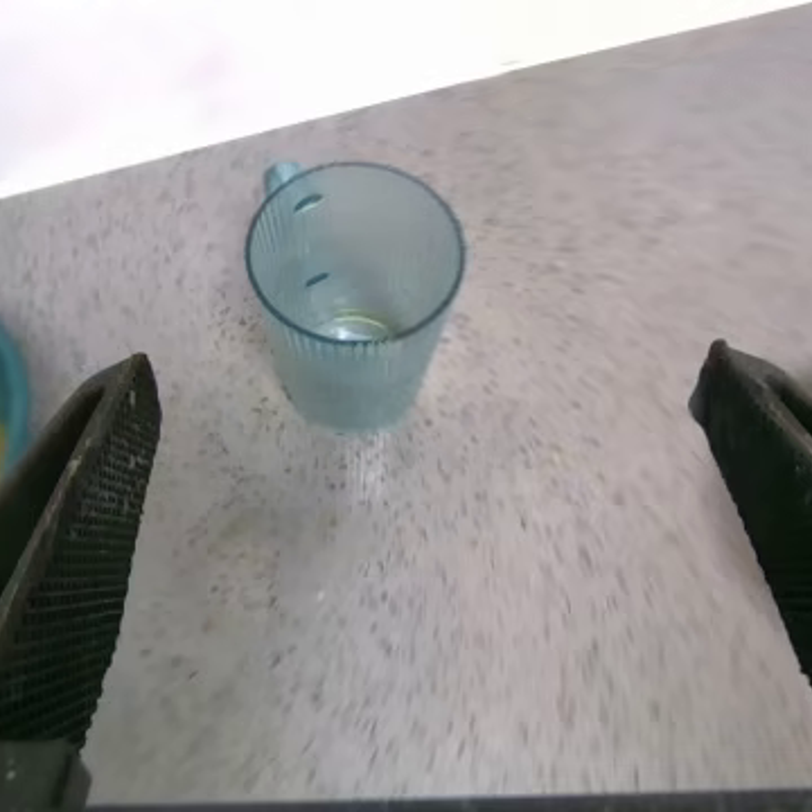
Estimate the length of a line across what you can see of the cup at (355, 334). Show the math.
Actual size ≈ 12.5 cm
Opposite edges: (355, 163), (355, 429)
Size in the image = 429 − 163 = 266 px
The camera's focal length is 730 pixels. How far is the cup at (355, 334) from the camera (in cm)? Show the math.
Depth = focal length × actual size / size in the image = 730 × 12.5 / 266 = 34.3 cm
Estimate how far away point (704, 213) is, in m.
0.43
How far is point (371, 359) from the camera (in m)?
0.29
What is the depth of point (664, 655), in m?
0.33
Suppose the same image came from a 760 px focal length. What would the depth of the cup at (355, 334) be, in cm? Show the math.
Depth = focal length × actual size / size in the image = 760 × 12.5 / 266 = 35.7 cm
